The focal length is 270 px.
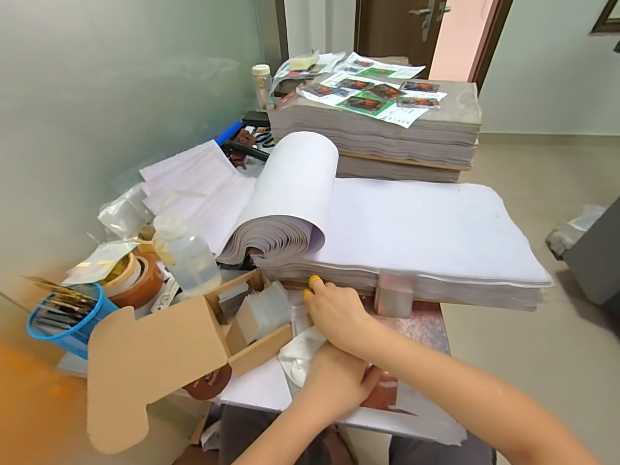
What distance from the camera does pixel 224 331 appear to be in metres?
0.45

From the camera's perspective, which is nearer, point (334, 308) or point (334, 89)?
point (334, 308)

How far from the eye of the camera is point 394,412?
354mm

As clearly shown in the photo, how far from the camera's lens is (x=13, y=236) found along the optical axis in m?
0.44

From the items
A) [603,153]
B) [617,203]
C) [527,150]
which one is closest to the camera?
[617,203]

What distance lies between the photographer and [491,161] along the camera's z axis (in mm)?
2098

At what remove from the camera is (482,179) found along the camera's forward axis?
211.0 centimetres

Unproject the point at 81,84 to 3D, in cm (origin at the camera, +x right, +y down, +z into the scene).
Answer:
(-72.1, -46.9, 84.6)

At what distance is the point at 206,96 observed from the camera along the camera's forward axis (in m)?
1.05

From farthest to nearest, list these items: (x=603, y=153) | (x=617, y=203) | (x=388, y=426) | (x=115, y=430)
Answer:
(x=603, y=153) → (x=617, y=203) → (x=388, y=426) → (x=115, y=430)

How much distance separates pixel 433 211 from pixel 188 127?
0.96 metres

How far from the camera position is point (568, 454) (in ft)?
0.82

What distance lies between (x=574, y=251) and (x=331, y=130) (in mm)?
1299

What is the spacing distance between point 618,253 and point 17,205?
5.432 feet

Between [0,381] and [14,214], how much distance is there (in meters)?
0.26

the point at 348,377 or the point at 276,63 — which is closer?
the point at 348,377

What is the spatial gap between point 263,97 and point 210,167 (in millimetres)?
522

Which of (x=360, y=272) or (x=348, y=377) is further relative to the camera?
(x=360, y=272)

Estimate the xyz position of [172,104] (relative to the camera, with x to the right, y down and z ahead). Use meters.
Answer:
(-0.519, -0.481, 1.008)

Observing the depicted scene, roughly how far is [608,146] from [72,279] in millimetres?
2113

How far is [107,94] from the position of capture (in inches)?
34.99

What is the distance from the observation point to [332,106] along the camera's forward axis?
0.60 metres

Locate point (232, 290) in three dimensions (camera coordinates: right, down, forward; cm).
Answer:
(-13.0, 9.8, 45.0)
